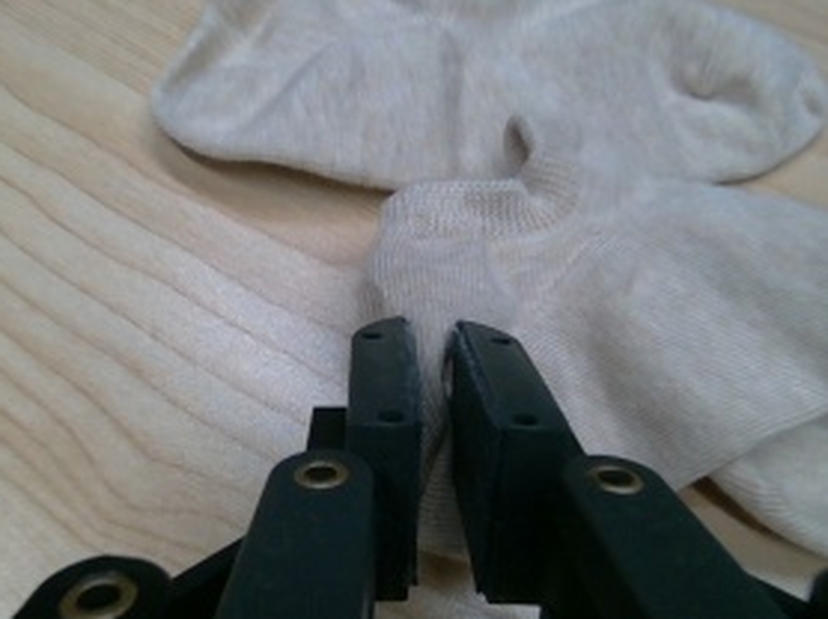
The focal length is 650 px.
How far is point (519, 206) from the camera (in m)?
0.110
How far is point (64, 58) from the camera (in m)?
0.159
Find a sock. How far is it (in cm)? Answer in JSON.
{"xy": [361, 90], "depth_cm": 14.3}
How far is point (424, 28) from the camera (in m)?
0.157
